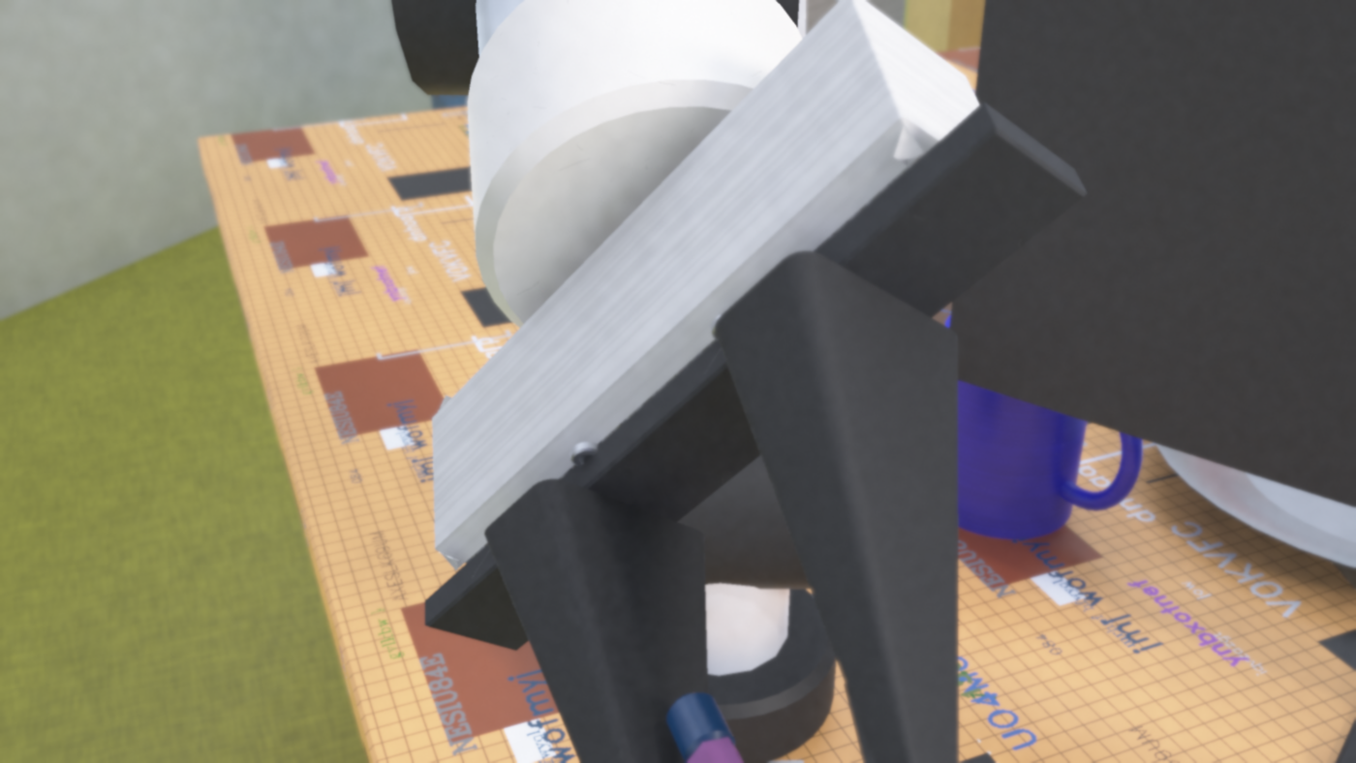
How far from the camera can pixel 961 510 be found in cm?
67.2

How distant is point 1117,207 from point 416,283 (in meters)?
0.579

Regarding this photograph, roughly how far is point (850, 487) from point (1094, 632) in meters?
0.491

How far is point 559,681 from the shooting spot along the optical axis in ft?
0.608

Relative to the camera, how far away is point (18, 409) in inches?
91.77

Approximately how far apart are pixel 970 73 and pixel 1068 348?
99.5 centimetres

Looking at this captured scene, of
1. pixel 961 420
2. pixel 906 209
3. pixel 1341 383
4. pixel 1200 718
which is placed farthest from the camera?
pixel 961 420

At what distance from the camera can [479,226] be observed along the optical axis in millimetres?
217

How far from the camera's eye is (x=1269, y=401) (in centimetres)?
50.1

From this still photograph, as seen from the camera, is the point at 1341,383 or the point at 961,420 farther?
the point at 961,420

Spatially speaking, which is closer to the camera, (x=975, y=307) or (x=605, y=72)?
(x=605, y=72)

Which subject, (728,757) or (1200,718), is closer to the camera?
(728,757)

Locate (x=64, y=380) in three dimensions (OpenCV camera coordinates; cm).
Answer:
(-116.0, -0.3, 242.8)

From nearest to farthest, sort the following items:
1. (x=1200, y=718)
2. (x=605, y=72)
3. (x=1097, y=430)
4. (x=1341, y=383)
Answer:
(x=605, y=72)
(x=1341, y=383)
(x=1200, y=718)
(x=1097, y=430)

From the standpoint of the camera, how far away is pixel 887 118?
0.168 meters

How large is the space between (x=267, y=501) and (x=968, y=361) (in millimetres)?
1694

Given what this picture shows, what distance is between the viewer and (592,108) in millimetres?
202

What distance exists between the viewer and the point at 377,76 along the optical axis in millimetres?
3504

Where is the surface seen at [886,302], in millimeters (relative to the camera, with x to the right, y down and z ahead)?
(29, -11, 176)

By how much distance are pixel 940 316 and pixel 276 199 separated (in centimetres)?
63.7

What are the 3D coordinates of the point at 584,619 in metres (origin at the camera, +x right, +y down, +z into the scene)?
(-0.013, 0.034, 0.185)

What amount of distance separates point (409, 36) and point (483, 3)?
0.025 metres

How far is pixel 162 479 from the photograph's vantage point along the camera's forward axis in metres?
2.122
